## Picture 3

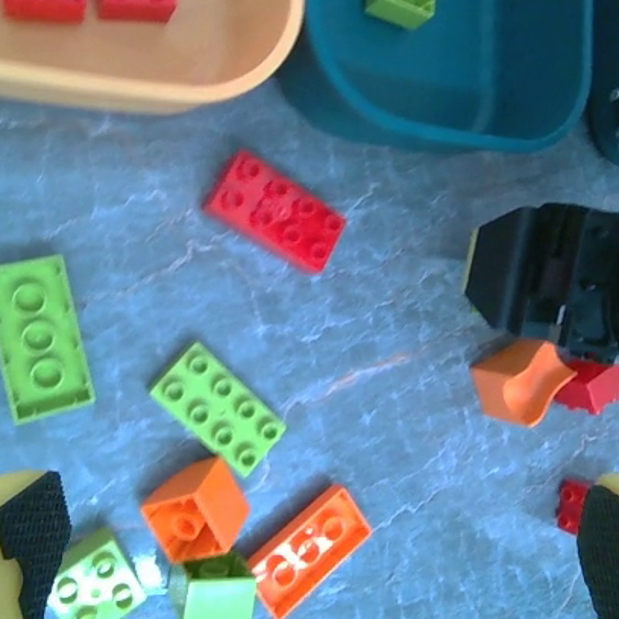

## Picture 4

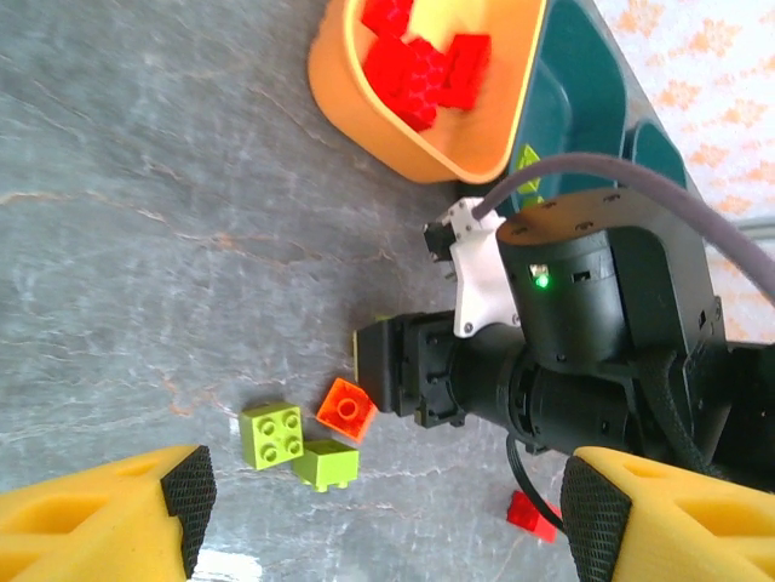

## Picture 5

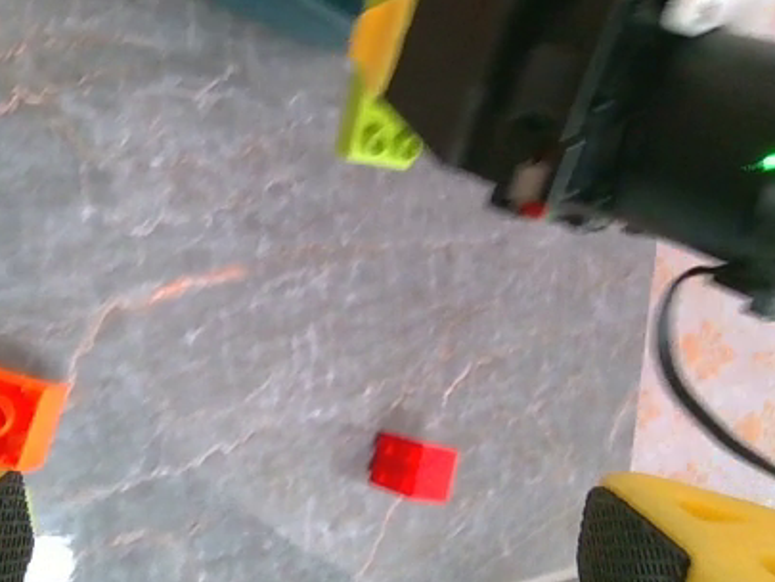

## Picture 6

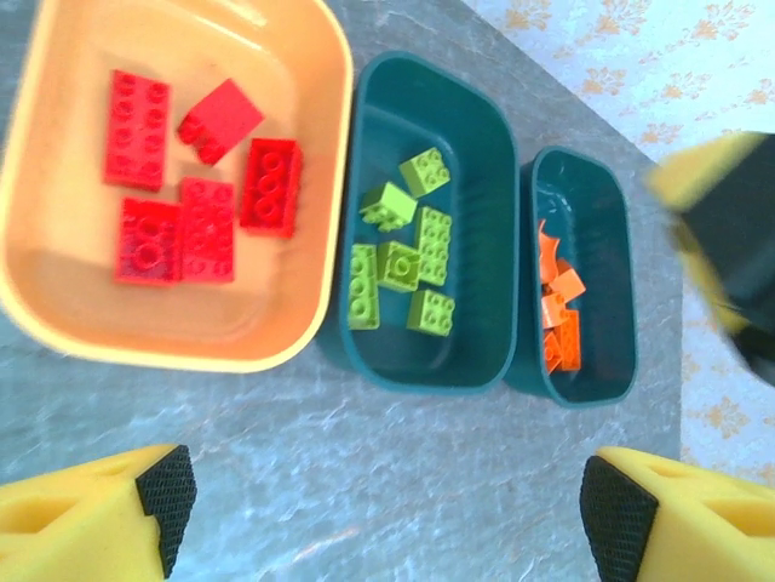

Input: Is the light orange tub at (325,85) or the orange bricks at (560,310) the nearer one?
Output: Of the light orange tub at (325,85) and the orange bricks at (560,310), nearest the camera position is the light orange tub.
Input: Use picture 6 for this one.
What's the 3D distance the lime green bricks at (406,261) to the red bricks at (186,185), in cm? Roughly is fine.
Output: The estimated distance from the red bricks at (186,185) to the lime green bricks at (406,261) is 17cm.
